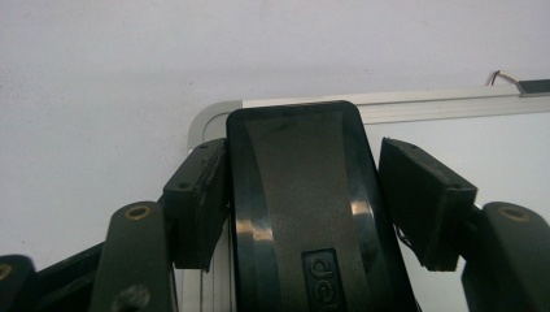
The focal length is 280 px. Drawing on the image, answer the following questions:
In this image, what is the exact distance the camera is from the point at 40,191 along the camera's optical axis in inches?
4.86

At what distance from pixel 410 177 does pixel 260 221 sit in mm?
44

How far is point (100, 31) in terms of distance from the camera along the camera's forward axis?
0.169 meters

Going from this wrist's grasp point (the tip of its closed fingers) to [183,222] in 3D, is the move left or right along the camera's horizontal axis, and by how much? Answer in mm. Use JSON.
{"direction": "left", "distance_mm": 32}

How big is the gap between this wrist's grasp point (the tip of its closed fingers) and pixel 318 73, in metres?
0.070

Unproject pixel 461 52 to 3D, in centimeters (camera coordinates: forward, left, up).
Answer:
(16.6, -11.2, 6.1)

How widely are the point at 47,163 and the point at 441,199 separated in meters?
0.159

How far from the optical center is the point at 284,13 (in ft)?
0.590

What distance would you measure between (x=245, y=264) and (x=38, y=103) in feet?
0.482

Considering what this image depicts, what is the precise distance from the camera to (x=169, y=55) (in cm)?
16.2

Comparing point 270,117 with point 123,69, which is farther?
point 123,69

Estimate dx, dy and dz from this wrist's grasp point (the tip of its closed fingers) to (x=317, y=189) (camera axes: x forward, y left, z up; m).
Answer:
(-0.031, -0.002, -0.003)

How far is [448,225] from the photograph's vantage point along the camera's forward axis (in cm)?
6.8

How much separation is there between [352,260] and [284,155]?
0.035 meters

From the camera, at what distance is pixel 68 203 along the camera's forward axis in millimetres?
121

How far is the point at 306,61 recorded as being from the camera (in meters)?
0.161

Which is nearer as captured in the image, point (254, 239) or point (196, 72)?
point (254, 239)

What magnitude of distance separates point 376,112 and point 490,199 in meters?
0.061

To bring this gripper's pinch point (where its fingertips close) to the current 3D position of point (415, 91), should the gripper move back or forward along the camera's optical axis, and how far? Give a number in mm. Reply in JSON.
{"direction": "forward", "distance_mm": 26}

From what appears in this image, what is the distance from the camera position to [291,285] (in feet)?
0.225

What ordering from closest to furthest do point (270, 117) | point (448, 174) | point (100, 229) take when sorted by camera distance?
point (448, 174) → point (270, 117) → point (100, 229)

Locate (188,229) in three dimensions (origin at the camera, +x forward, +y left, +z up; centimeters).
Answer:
(6.8, 2.1, -1.8)

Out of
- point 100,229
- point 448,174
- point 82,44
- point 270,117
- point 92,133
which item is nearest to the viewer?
point 448,174

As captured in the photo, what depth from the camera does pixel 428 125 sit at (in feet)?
0.438

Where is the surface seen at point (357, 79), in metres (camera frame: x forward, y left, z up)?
(0.155, -0.046, 0.042)

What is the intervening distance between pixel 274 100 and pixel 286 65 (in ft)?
0.128

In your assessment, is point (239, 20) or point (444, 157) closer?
point (444, 157)
